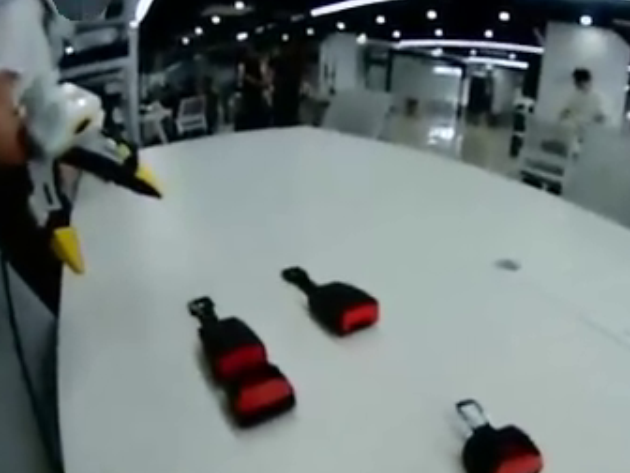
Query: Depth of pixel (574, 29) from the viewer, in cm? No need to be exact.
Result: In camera coordinates, pixel (574, 29) has a depth of 398cm.
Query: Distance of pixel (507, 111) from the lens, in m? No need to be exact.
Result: Pixel (507, 111) is at a depth of 4.68m.
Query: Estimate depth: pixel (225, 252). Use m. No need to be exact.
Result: Measured from the camera, pixel (225, 252) is 0.58m away.
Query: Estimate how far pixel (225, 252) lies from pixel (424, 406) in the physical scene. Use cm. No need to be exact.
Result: Pixel (424, 406) and pixel (225, 252) sit about 38cm from each other.
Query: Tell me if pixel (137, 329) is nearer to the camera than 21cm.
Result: no
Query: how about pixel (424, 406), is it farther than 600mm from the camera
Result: no
